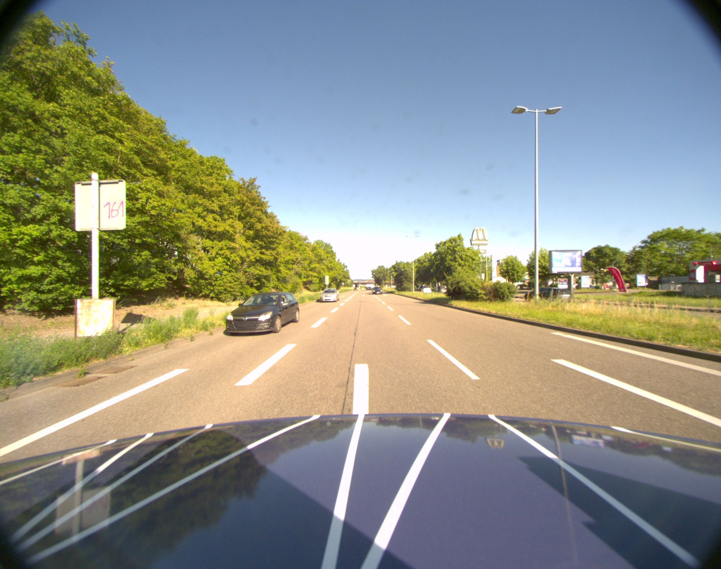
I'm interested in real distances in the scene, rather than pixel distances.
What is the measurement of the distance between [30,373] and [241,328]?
440cm

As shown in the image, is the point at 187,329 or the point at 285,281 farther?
the point at 285,281

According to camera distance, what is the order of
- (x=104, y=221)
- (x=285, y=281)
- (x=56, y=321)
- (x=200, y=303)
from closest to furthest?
(x=104, y=221) < (x=56, y=321) < (x=200, y=303) < (x=285, y=281)

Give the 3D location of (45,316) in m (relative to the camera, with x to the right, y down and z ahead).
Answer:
(-11.11, 1.01, 8.89)

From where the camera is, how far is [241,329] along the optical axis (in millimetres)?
8207

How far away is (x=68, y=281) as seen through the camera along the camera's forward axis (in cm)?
882

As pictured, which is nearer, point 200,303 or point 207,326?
point 207,326

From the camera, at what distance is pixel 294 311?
11005 mm

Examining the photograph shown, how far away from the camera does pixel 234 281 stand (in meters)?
19.5

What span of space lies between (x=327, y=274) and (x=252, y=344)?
47.0 m

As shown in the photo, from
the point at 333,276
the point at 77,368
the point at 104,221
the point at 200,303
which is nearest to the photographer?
the point at 77,368

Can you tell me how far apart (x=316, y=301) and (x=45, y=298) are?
20.3m

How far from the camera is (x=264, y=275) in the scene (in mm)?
24285

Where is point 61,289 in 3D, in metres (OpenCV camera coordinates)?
(-10.37, 0.08, 8.74)

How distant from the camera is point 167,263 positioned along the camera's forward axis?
42.4 ft

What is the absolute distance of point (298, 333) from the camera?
933 cm

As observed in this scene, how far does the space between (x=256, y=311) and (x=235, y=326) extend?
0.94 metres

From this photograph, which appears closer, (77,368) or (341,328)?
(77,368)

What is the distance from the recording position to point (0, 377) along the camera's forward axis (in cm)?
377

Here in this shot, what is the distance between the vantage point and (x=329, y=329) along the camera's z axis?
33.4 ft

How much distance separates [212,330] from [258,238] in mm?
16614

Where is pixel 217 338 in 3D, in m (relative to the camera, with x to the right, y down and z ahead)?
(-5.03, 1.79, 8.79)

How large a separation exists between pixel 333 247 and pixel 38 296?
207 ft
